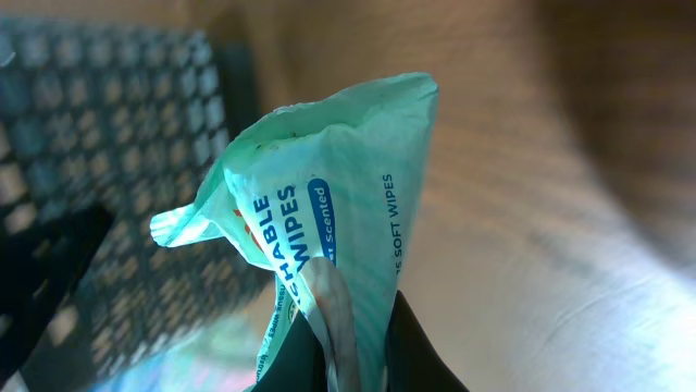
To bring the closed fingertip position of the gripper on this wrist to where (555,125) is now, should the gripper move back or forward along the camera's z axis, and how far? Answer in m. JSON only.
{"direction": "forward", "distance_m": 0.037}

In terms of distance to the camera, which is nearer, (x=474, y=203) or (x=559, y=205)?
(x=559, y=205)

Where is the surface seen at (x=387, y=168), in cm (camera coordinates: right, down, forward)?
(1.0, -0.6, 8.1)

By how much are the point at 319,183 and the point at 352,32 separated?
17.5cm

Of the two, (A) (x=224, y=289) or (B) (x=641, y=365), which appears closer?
(B) (x=641, y=365)

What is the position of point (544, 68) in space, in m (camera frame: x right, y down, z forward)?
(0.074, -0.047, 0.130)

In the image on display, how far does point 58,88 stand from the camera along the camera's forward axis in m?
0.298

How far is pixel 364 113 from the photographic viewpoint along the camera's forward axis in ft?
0.274

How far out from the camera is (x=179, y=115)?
36.1cm

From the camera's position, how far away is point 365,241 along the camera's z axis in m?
0.079

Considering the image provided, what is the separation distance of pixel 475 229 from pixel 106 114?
13.10 inches

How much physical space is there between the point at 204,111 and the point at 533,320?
1.155 feet

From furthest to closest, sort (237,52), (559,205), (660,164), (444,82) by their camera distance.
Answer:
(237,52) → (444,82) → (559,205) → (660,164)

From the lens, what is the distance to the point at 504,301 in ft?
0.559

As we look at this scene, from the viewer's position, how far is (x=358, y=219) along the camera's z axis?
0.258ft

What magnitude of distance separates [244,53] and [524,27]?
336 millimetres

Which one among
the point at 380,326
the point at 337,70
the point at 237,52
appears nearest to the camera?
the point at 380,326

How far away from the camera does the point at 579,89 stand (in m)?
0.122

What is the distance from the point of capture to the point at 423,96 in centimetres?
8.5

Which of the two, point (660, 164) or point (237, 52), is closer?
point (660, 164)

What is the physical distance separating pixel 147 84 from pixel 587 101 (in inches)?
14.15

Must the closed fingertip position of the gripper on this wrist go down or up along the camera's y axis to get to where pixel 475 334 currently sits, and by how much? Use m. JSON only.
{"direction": "down", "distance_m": 0.042}

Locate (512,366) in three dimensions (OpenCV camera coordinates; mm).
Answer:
(84, 86, 175)

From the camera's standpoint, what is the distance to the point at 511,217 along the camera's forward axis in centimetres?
15.6

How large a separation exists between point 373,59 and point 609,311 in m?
0.169

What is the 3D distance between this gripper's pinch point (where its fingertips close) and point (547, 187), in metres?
0.099

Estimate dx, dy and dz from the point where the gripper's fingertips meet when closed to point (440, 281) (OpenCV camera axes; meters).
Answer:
(0.056, 0.016, 0.111)
